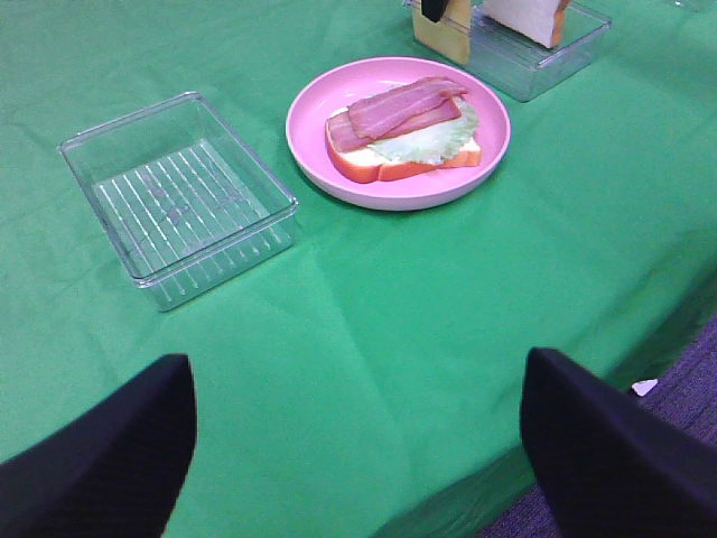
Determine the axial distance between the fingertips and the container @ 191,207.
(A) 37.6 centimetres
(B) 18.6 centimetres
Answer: (A)
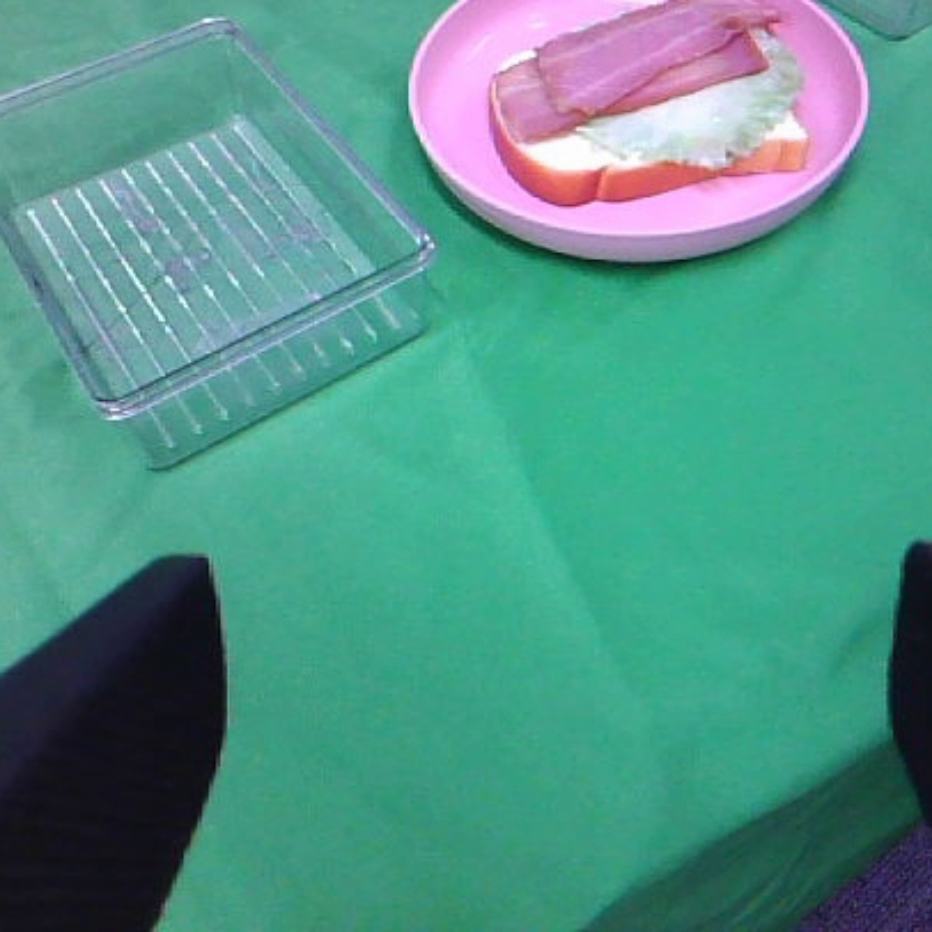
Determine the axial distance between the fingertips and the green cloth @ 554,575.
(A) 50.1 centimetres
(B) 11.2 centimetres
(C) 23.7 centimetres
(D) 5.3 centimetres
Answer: (C)
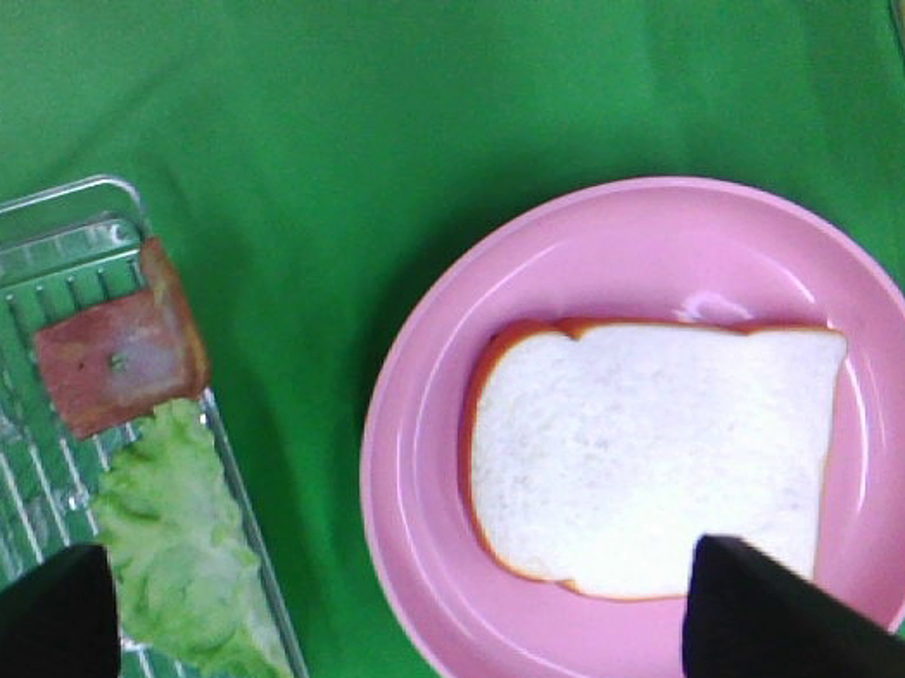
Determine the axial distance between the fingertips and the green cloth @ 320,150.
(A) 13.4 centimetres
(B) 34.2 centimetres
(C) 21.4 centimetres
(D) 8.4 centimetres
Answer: (C)
